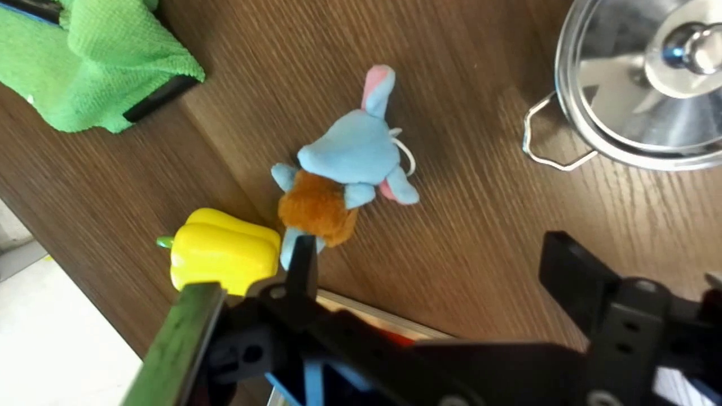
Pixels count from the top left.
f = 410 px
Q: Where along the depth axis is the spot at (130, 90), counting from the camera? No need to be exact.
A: 23 centimeters
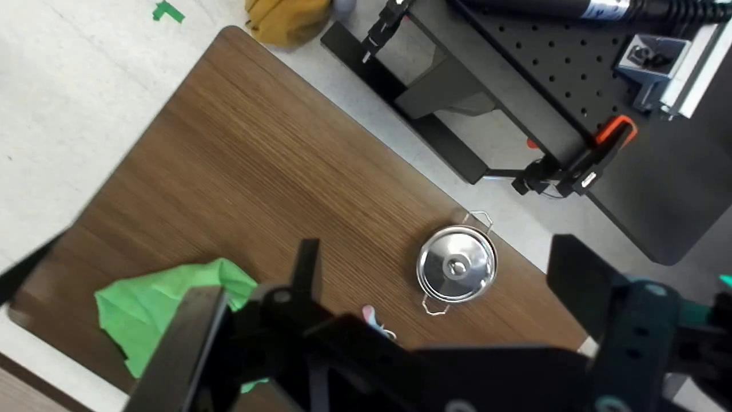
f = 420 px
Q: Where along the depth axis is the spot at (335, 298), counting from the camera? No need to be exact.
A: 58 centimeters
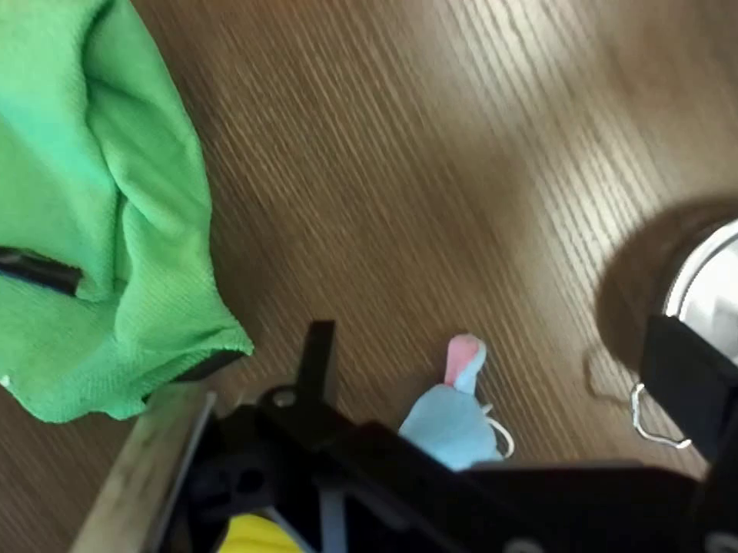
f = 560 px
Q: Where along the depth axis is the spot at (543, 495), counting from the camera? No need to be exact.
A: 9 centimeters
